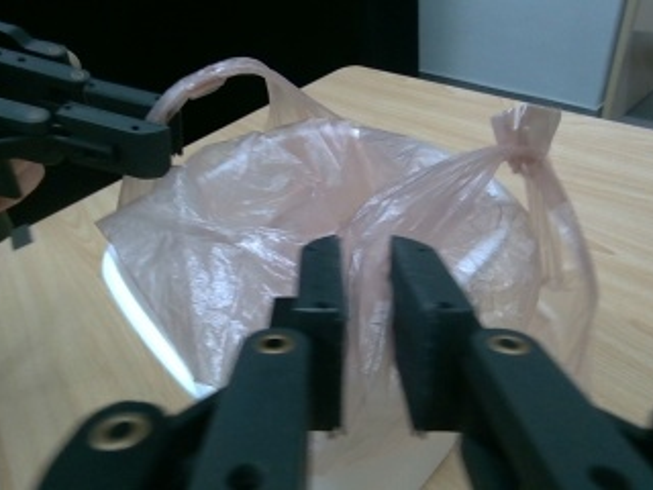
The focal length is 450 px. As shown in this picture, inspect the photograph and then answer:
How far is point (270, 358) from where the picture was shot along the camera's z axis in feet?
0.216

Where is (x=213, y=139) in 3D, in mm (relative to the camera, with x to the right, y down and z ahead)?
(-154, -143, 602)

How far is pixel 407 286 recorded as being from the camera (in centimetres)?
8.6

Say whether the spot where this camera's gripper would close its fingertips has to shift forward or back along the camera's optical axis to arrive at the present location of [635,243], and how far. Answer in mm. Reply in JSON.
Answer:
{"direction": "forward", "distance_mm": 217}

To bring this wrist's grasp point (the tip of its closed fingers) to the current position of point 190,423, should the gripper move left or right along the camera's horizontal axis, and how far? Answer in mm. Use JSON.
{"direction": "left", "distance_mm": 27}

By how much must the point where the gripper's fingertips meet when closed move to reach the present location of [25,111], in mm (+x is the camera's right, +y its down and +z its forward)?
(-122, -57, 53)

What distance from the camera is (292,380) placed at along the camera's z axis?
61mm

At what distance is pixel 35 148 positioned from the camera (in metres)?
0.169

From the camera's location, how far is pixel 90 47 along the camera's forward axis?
41.35 inches

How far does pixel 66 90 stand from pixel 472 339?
0.194 metres

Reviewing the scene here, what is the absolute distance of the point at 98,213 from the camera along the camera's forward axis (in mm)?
504

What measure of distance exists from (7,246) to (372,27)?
1.423 meters

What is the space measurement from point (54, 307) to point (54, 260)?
76mm

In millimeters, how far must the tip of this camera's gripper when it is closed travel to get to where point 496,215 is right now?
48

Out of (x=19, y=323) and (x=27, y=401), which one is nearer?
(x=27, y=401)

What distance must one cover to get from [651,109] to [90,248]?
181.3 cm

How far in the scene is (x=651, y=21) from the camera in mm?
1256

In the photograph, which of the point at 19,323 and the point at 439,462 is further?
the point at 19,323

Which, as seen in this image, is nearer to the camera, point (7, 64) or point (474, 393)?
point (474, 393)

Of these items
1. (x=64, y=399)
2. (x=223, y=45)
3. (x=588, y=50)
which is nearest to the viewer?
(x=64, y=399)

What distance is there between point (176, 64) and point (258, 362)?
1.305m

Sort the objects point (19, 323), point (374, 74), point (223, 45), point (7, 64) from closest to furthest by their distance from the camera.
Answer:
point (7, 64) → point (19, 323) → point (374, 74) → point (223, 45)

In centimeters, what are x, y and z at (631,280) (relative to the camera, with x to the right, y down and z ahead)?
(21.1, 2.5, 30.6)

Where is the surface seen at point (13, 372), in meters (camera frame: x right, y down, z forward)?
(-0.246, 0.100, 0.345)

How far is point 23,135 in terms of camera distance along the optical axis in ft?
0.543

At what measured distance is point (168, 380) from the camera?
1.026 ft

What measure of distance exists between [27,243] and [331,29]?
1.275m
